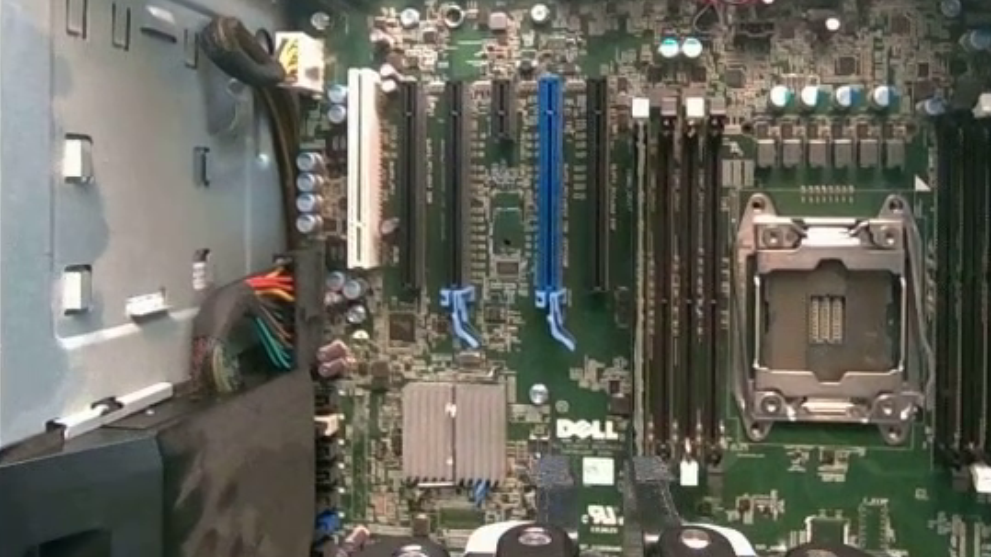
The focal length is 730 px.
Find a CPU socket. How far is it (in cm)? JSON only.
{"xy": [830, 318], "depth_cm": 30.3}
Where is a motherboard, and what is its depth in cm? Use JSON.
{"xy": [736, 245], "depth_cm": 30.7}
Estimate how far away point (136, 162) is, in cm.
23.8
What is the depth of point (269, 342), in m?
0.29
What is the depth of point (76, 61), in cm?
21.2
